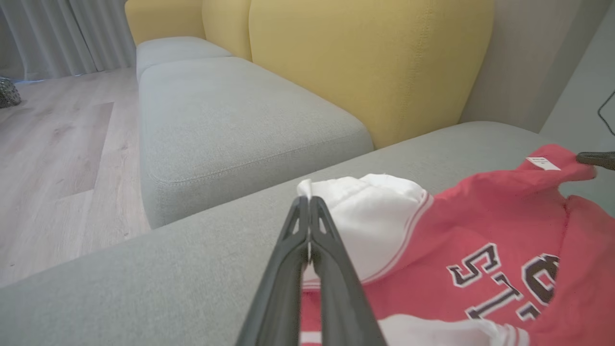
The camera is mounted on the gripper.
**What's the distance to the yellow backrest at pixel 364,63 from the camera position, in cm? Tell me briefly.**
The yellow backrest at pixel 364,63 sits 65 centimetres from the camera.

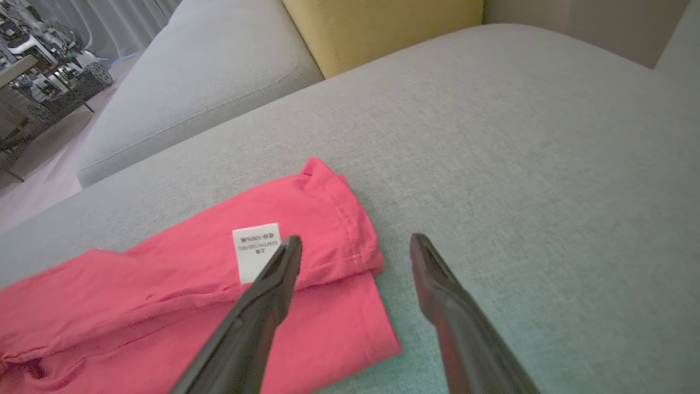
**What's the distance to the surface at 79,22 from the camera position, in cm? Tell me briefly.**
The surface at 79,22 sits 254 centimetres from the camera.

